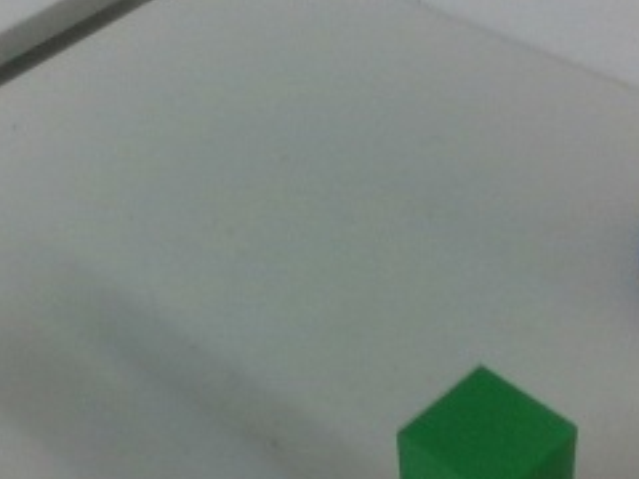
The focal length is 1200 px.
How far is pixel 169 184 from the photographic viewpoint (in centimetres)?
75.1

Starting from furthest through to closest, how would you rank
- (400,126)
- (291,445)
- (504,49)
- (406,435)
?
(504,49)
(400,126)
(291,445)
(406,435)

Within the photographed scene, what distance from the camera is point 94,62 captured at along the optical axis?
0.866 metres

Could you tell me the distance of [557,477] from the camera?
46.4 centimetres

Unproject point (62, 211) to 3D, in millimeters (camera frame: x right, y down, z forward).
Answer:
(-159, -17, 739)

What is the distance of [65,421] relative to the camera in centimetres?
60.9

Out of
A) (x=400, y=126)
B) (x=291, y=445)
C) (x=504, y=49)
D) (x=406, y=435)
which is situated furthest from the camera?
(x=504, y=49)

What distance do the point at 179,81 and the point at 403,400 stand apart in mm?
335

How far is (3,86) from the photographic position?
0.848 meters

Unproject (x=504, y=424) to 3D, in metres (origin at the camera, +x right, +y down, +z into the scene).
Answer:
(0.071, 0.071, 0.459)

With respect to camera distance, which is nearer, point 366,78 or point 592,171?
point 592,171

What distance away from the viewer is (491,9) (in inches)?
33.31

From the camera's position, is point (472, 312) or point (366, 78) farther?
point (366, 78)

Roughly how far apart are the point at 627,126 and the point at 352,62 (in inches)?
7.59

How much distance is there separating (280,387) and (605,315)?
17.6cm

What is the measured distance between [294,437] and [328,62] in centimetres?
33.8

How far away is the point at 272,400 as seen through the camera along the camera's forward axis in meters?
0.609

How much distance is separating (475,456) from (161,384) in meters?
0.225

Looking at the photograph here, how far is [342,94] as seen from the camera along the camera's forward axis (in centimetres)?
81.2

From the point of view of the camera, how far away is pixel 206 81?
2.749 feet

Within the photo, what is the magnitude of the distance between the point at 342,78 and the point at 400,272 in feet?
0.660

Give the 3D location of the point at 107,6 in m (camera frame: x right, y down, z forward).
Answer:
(-0.172, -0.189, 0.983)

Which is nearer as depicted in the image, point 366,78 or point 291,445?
point 291,445
